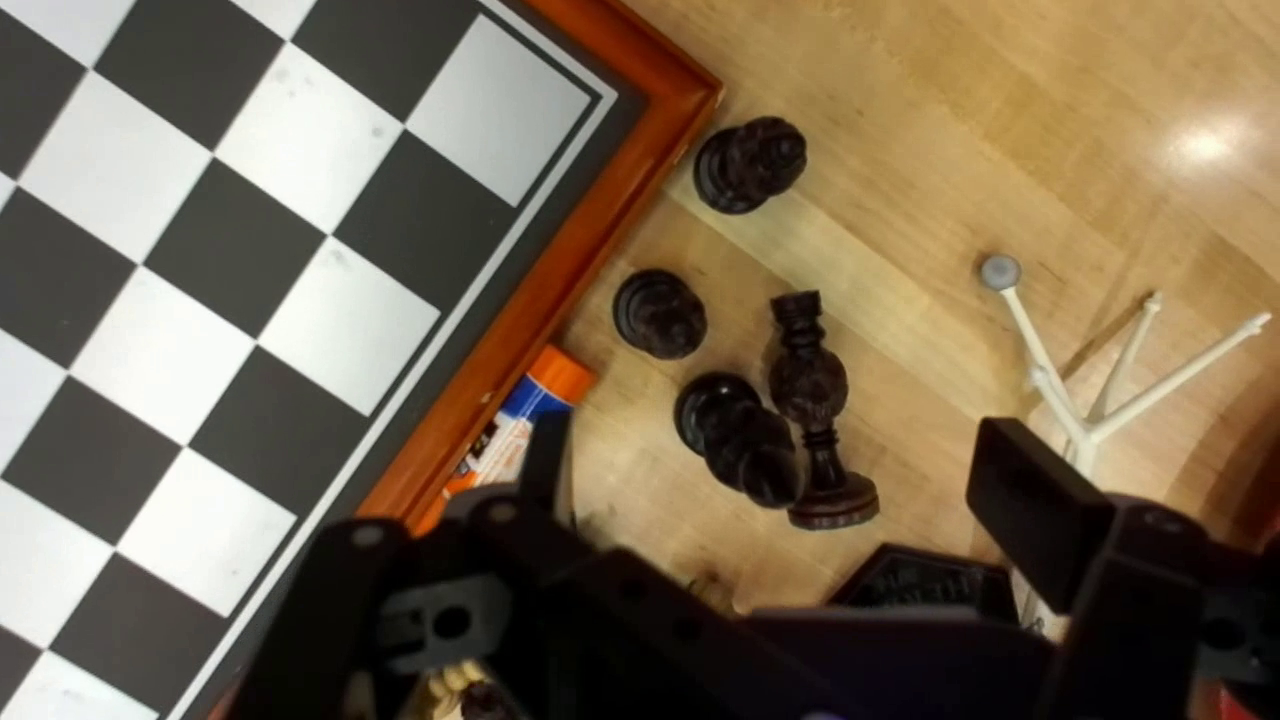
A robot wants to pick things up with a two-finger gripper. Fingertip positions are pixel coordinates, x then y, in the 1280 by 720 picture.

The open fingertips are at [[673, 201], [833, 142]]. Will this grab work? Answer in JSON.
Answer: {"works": true}

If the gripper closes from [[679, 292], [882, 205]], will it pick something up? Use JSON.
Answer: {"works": false, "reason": "misses"}

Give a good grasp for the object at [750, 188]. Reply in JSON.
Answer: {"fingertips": [[717, 95], [782, 232]]}

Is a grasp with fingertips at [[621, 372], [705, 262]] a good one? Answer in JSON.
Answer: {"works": true}

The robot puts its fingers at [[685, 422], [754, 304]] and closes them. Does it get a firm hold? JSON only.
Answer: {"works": false, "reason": "slips"}

